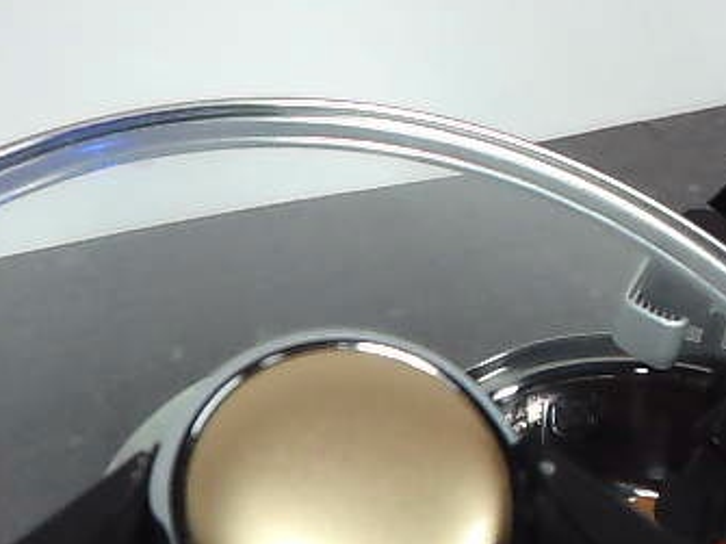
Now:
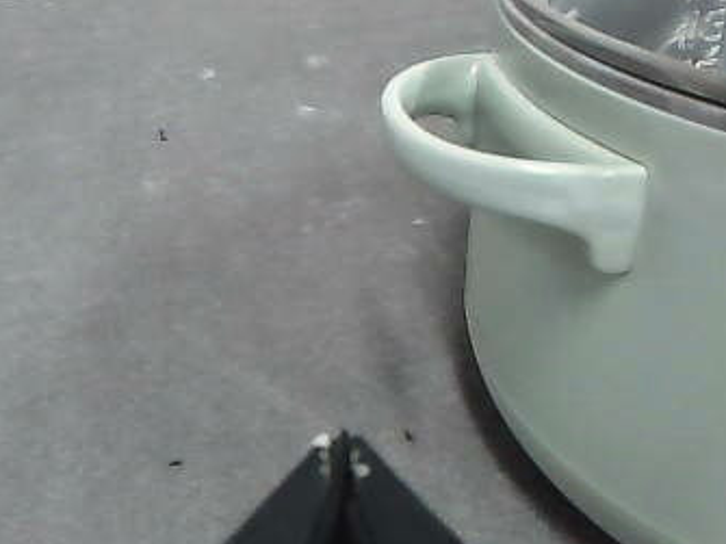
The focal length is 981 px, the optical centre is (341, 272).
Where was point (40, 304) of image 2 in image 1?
out of view
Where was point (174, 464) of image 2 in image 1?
out of view
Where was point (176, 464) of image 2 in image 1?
out of view
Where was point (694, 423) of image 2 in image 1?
out of view
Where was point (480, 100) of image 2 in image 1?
out of view
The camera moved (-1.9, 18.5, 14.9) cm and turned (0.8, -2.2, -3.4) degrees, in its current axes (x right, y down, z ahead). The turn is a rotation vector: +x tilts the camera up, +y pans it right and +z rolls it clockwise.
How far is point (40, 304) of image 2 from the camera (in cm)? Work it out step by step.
Match in image 1: out of view, so can't triangulate
Depth ~ 37.5 cm
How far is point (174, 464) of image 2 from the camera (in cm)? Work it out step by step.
Match in image 1: out of view, so can't triangulate
Depth ~ 30.1 cm
